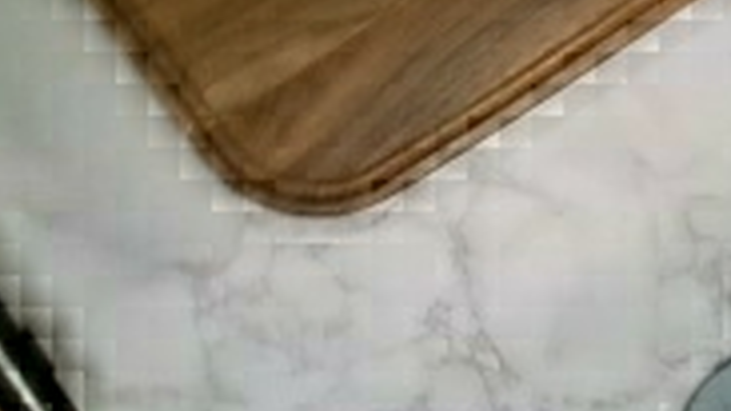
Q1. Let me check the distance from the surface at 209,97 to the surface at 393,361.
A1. 13.4 cm

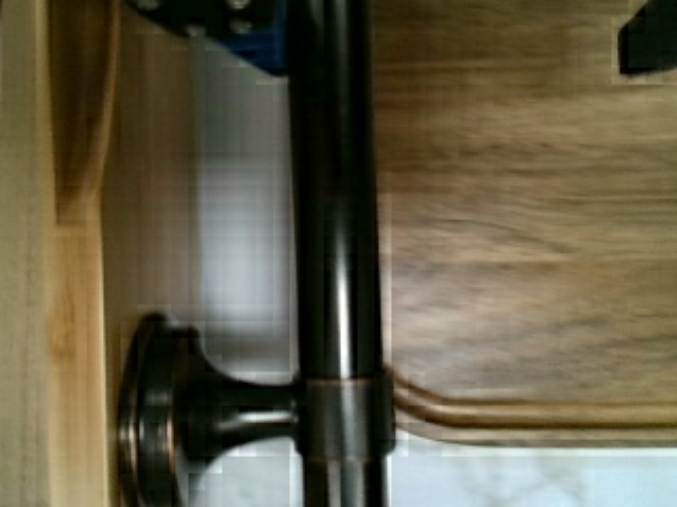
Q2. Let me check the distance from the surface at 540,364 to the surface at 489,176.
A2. 6.8 cm

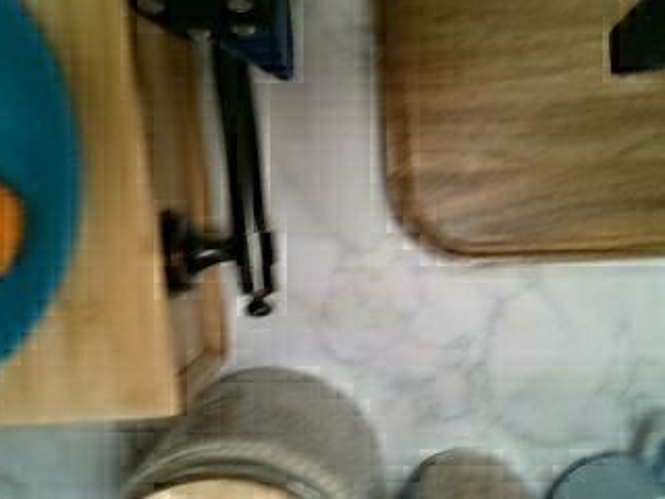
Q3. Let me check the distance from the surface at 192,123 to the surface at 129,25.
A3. 11.4 cm

